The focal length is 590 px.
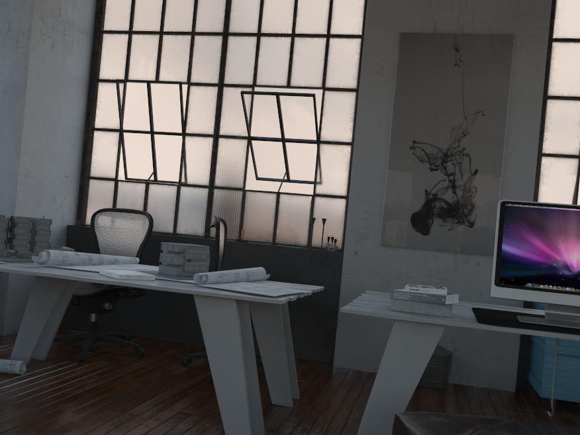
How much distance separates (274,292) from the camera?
9.17 feet

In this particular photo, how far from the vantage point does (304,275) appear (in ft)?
15.7

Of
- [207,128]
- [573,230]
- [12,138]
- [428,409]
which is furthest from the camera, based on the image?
[207,128]

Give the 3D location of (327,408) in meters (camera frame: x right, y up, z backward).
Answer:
(0.22, -1.12, -3.39)

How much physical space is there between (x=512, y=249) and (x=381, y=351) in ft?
6.37

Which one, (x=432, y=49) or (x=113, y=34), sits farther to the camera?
(x=113, y=34)

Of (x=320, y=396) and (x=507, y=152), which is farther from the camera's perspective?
(x=507, y=152)

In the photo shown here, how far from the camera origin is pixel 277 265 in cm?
485

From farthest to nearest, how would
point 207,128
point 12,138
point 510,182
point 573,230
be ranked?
point 207,128
point 12,138
point 510,182
point 573,230

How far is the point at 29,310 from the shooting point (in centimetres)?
378

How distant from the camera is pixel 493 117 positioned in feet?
14.3

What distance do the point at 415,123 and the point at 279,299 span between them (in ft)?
7.84

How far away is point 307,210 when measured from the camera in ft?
16.3

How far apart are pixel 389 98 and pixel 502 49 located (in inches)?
35.1

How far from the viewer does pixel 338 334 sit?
4.54 m

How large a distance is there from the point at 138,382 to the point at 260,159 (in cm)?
236

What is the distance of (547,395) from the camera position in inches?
149

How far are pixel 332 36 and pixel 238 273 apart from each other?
8.43 ft

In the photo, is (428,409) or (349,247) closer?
(428,409)

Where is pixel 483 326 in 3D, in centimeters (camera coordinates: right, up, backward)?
(79, -44, -236)

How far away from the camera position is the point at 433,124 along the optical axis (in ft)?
14.6

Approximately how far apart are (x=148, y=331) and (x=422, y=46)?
325 cm

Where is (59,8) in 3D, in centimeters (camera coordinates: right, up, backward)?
(-192, 174, -501)
